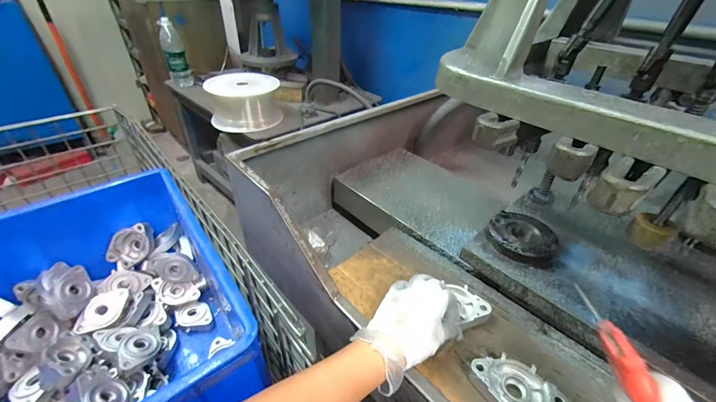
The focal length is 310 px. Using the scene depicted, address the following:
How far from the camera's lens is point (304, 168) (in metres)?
0.728

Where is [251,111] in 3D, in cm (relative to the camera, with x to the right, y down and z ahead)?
(-46.7, -39.5, 137.3)

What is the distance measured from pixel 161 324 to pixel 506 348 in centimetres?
64.5

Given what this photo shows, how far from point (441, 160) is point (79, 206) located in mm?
1006

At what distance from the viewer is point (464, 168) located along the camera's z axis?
3.594 ft

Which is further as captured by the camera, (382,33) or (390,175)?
(382,33)

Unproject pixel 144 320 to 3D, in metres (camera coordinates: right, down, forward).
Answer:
(-0.440, 0.247, 0.643)

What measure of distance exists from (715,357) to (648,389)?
225mm

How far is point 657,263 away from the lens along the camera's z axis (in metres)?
0.499

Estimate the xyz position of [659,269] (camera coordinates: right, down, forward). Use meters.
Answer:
(0.471, 0.107, 0.487)

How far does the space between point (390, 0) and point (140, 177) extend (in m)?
1.443

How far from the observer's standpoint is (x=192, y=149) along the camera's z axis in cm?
207.7

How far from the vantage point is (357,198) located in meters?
0.739

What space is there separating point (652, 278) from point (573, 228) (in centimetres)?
12.3

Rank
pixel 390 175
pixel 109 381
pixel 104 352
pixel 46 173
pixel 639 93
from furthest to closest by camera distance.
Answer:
pixel 46 173, pixel 390 175, pixel 104 352, pixel 109 381, pixel 639 93

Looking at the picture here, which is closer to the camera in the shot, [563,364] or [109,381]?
[563,364]

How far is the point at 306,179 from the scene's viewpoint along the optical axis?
751 mm

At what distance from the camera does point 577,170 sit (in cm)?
26.9

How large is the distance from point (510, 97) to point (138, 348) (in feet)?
2.316

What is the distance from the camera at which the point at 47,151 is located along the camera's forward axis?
90.6 centimetres

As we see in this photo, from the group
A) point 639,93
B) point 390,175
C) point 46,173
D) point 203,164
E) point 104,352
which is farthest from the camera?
point 203,164

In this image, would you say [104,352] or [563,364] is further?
[104,352]

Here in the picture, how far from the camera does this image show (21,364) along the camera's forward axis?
0.552 metres
